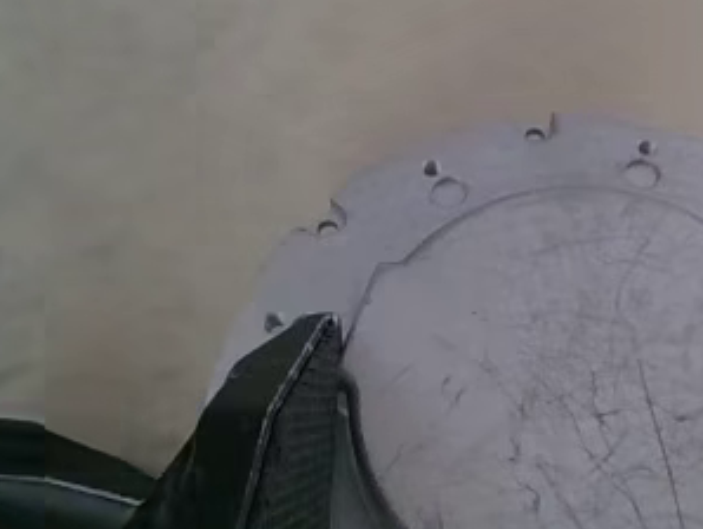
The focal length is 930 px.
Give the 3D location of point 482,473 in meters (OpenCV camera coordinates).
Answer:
(0.014, 0.022, 0.097)

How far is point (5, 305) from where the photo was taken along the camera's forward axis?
216mm

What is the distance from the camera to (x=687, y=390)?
97 millimetres

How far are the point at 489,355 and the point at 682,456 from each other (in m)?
0.023

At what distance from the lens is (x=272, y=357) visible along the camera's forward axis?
97 mm

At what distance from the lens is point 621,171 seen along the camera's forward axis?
11.7 centimetres

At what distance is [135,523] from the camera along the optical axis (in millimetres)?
77

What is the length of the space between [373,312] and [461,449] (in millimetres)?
20

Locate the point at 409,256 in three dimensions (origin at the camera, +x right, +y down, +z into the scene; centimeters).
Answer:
(0.7, -0.1, 11.5)

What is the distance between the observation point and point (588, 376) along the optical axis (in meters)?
0.100

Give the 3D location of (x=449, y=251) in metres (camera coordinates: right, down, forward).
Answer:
(0.012, -0.002, 0.113)

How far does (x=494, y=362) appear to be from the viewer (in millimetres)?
103

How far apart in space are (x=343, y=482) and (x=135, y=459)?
0.090 m

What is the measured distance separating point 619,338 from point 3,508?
0.117m

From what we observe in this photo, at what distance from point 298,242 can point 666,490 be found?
2.22 inches

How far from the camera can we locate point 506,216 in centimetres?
11.4

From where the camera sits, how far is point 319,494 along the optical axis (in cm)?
9.6
